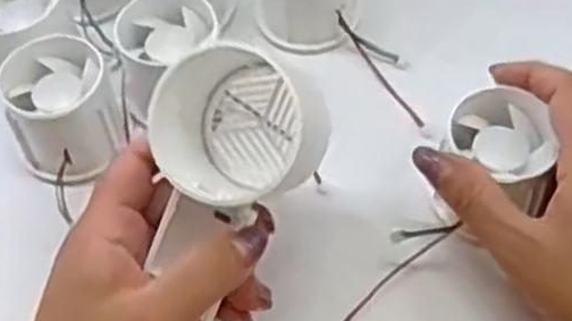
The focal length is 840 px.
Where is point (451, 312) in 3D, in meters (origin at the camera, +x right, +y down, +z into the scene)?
(0.072, 0.067, 0.370)

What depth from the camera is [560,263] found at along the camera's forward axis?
32.6cm

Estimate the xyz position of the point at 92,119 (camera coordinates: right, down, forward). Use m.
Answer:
(-0.092, -0.019, 0.400)

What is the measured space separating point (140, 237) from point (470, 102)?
159mm

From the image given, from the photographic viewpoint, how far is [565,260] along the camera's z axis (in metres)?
0.33

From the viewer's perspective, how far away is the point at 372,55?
1.484 feet

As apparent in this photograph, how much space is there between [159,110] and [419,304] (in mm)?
146

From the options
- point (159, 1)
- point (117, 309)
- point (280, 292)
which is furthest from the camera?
point (159, 1)

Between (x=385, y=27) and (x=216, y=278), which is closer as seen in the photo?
(x=216, y=278)

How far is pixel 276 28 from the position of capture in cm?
46.1

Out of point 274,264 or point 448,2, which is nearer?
point 274,264

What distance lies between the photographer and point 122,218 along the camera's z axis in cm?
33.0

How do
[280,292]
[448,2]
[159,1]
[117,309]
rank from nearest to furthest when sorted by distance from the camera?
[117,309] < [280,292] < [159,1] < [448,2]

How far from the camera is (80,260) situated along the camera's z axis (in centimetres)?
32.4

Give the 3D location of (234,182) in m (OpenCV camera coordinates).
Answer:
(-0.020, 0.008, 0.332)

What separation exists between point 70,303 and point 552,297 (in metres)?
0.18

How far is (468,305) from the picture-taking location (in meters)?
0.37

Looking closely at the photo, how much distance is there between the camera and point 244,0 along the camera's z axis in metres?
0.48

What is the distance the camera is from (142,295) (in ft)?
1.01

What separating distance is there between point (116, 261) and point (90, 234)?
1.6 cm

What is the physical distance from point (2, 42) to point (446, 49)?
0.23 meters

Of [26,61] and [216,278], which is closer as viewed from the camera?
[216,278]

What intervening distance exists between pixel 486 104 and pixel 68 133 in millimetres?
195
